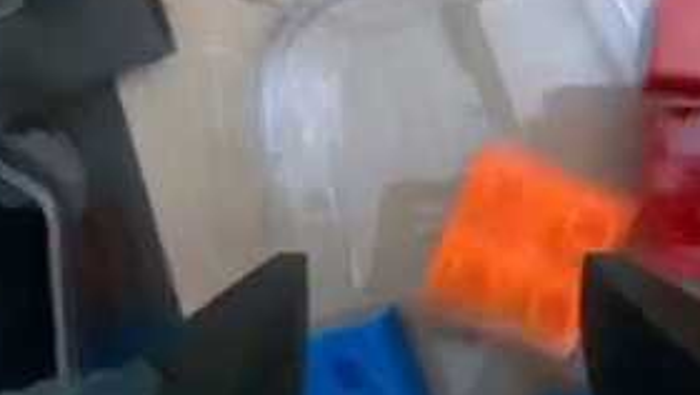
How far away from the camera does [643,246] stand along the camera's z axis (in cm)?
15.8

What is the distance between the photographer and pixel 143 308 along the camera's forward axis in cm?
20.8

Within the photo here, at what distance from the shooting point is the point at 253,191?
19.8cm

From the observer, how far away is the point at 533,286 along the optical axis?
158 millimetres

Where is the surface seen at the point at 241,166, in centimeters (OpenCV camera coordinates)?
(-2.6, -0.8, 19.8)

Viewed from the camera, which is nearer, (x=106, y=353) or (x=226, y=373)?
(x=226, y=373)

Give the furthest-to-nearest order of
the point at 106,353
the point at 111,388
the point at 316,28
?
the point at 106,353 > the point at 316,28 > the point at 111,388

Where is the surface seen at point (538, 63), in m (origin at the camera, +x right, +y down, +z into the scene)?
(0.042, -0.030, 0.176)

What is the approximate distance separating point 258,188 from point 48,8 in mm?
73

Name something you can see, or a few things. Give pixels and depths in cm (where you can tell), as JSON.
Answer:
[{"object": "orange block", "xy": [526, 243], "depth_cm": 15.7}, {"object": "clear tray", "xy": [388, 63]}]

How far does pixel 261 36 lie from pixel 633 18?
0.086 meters

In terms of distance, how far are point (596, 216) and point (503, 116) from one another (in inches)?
1.41

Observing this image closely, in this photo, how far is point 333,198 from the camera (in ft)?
0.629

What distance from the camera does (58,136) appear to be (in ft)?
0.686

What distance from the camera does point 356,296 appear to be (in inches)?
7.55

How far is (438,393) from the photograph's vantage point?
18.8 cm

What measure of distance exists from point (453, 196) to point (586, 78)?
0.039 meters
